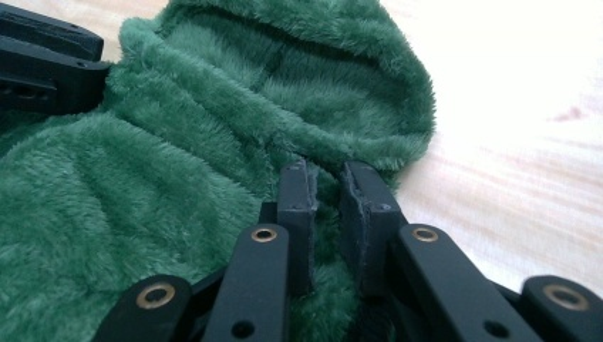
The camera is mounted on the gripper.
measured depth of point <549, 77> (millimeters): 137
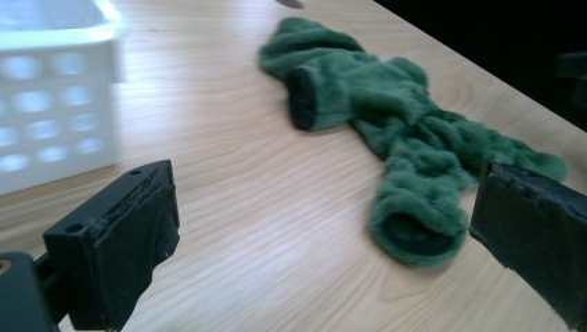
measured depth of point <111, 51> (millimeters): 121
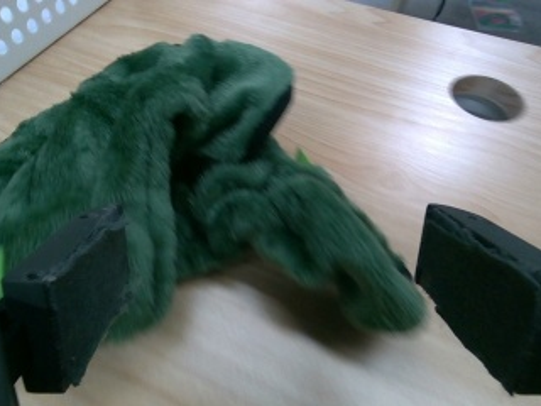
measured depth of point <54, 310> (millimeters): 61
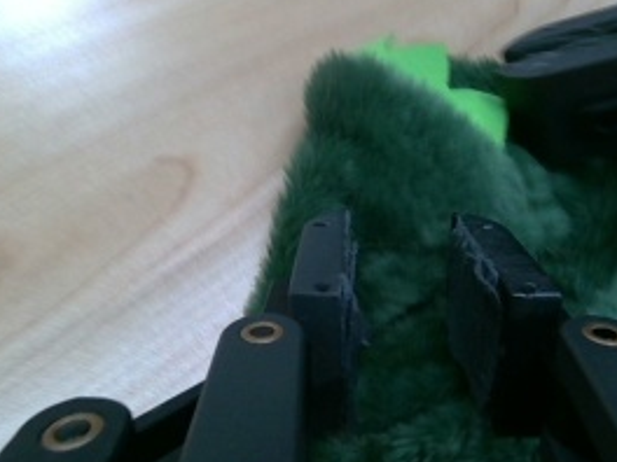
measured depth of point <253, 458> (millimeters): 49
